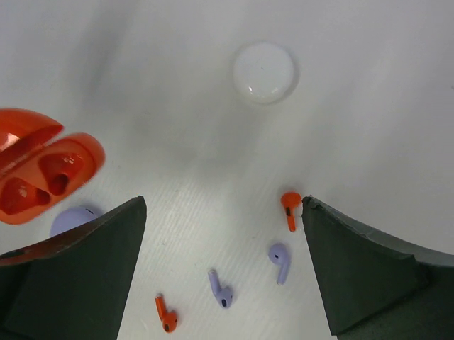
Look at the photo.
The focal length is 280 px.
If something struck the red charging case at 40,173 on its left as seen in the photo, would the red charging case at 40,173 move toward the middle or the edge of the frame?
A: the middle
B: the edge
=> A
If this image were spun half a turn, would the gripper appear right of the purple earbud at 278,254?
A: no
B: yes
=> B
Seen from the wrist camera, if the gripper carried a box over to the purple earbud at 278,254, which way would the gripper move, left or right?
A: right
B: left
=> A
